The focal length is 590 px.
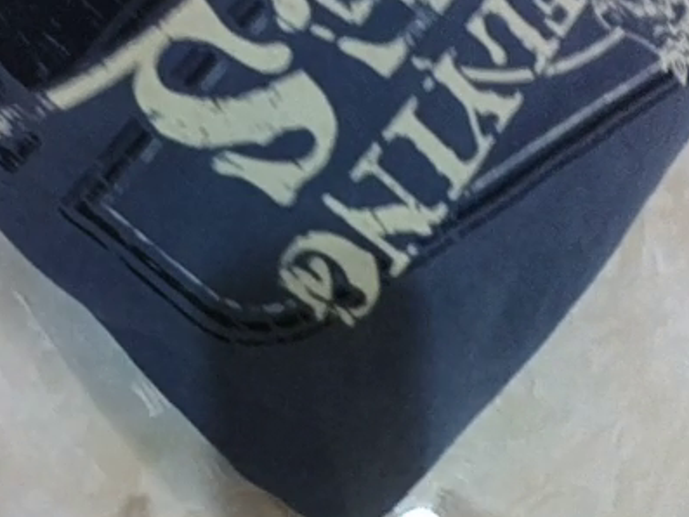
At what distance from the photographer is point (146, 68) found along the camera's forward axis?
95 millimetres

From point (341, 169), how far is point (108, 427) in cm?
8.3

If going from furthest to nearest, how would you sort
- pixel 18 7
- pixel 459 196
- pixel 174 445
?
pixel 174 445 → pixel 459 196 → pixel 18 7

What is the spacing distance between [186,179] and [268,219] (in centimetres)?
1.6

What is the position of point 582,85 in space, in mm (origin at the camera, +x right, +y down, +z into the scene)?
(51, -37, 116)

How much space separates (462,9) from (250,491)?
0.118 m

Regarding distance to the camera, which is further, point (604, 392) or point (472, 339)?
point (604, 392)

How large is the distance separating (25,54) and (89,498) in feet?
0.341

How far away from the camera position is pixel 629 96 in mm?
118

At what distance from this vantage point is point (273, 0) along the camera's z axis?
10.0cm

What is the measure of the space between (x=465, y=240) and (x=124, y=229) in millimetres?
62

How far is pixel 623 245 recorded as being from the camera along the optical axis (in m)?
0.151

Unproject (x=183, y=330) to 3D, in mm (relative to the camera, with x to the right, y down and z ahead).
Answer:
(-28, 13, 100)

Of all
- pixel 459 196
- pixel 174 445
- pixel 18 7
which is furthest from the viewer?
pixel 174 445

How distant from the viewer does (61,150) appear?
0.301 feet

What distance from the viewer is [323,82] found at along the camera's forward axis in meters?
0.103

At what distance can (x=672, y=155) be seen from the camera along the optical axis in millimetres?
122

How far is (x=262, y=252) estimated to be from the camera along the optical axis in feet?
0.330

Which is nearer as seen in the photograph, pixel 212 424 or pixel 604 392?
pixel 212 424

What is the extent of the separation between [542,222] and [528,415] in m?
0.057

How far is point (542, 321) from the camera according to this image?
0.119 m

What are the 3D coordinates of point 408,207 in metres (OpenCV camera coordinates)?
(0.012, -0.009, 0.106)

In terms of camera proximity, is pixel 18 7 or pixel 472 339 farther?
pixel 472 339
